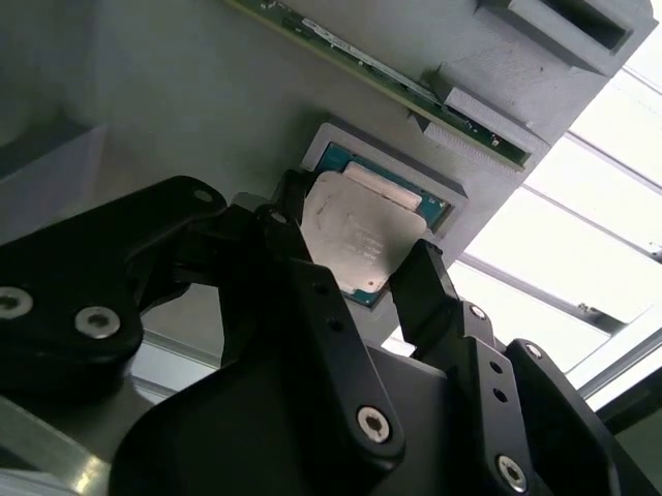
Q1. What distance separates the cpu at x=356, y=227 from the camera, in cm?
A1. Somewhere near 14.6 cm.

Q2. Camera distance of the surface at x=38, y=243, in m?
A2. Depth: 0.070 m.

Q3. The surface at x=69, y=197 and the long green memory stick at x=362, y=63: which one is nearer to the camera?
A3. That's the long green memory stick at x=362, y=63.

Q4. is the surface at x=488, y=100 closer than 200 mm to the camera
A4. yep

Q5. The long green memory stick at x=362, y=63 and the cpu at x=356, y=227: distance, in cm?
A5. ~5.5 cm

